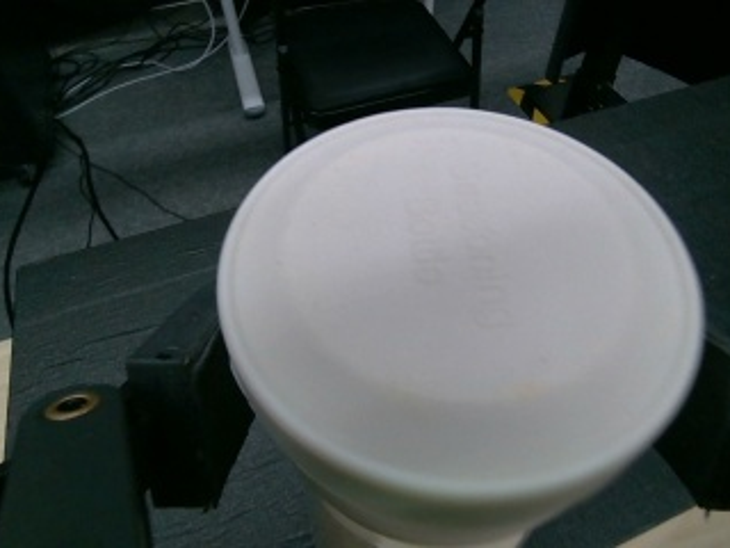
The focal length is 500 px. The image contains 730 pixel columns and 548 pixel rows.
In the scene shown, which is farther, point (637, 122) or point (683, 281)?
point (637, 122)

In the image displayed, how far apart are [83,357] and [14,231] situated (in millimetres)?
1685

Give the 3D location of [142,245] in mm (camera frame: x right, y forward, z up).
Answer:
(-105, 240, 13)

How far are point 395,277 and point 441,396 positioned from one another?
0.061 ft

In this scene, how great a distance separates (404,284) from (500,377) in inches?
0.73

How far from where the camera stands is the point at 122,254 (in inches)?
9.34

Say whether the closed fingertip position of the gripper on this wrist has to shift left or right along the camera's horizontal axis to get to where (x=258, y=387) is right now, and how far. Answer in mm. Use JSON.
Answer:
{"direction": "left", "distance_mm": 30}

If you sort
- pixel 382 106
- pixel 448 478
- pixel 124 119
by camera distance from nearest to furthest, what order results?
1. pixel 448 478
2. pixel 382 106
3. pixel 124 119

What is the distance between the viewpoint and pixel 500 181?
0.082 metres

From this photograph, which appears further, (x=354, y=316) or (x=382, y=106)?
(x=382, y=106)

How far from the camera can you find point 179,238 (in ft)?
0.793

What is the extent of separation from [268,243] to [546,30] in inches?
104.19

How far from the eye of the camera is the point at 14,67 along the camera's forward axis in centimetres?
168.0

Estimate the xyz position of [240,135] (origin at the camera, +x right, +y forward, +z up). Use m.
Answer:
(-0.447, 1.821, 0.500)

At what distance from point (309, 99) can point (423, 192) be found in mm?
1124

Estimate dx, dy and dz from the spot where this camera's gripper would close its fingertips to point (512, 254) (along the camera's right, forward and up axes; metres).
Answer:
(0.006, -0.039, 0.010)

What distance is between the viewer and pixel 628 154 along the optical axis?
0.261 metres

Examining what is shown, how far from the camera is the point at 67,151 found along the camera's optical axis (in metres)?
1.816

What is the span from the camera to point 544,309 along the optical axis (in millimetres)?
68

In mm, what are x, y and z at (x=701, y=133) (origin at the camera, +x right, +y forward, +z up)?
(189, 265, 79)

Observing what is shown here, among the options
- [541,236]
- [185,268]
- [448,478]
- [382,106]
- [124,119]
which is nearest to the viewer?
[448,478]

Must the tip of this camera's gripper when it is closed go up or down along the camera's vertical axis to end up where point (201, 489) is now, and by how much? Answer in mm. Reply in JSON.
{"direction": "down", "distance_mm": 25}

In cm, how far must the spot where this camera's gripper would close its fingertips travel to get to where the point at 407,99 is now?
115.4

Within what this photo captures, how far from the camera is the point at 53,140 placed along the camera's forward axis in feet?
6.007

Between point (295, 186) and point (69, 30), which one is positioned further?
point (69, 30)

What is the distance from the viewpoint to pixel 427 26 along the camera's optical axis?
1.320 meters
